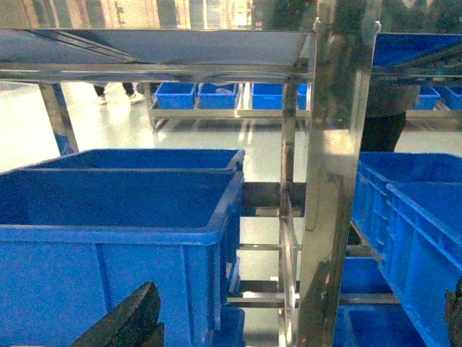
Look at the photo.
(1) gripper to the blue tray near column 87, row 266: go left or go right?
Solution: left
(2) If the gripper moves 17 centimetres in the direction it points, is it still short of the blue tray near column 87, row 266, or not? Return a boolean.
Solution: true
